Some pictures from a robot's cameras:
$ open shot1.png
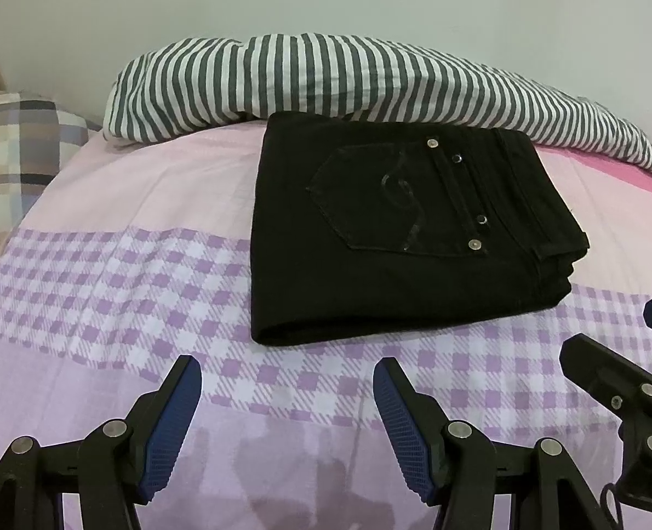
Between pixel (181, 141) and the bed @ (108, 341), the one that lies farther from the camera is pixel (181, 141).
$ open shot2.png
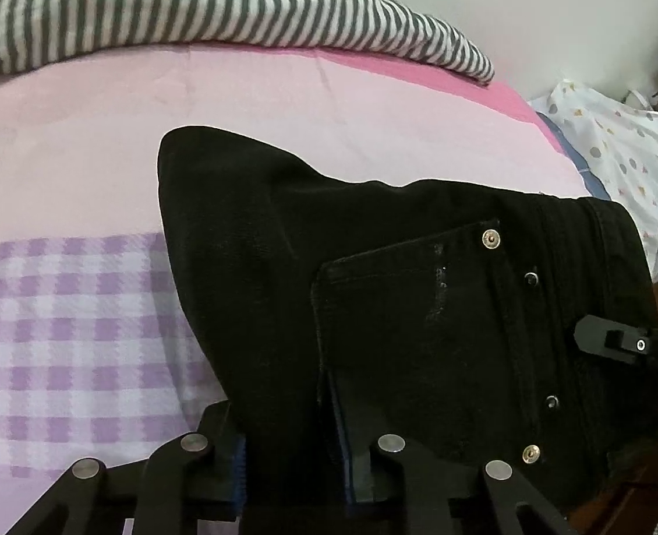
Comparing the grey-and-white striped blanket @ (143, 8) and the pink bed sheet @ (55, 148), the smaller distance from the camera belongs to the pink bed sheet.
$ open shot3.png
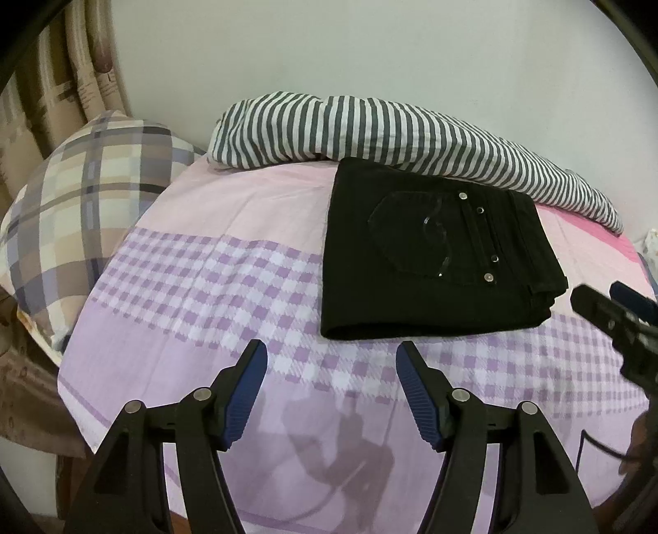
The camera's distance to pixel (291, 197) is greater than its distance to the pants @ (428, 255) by 99 mm.
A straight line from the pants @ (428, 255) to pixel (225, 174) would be 333 mm long.
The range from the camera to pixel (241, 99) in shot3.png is 452 mm.
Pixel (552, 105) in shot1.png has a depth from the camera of 367 mm.
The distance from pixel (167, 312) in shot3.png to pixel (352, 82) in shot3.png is 513 mm.
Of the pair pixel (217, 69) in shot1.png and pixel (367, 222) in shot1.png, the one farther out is pixel (217, 69) in shot1.png.
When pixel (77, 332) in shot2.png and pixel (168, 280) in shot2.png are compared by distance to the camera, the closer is pixel (77, 332) in shot2.png.
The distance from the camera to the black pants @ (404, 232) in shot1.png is 237 mm.
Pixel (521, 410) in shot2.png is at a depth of 137 mm.
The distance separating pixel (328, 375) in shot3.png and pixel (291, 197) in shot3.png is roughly 235 mm.
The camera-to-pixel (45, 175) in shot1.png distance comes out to 330 mm.
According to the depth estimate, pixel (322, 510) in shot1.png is 151 mm from the camera.
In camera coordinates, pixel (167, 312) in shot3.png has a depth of 228 mm.
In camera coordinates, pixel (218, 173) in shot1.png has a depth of 324 mm.
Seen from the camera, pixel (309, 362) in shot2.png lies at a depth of 118 mm.
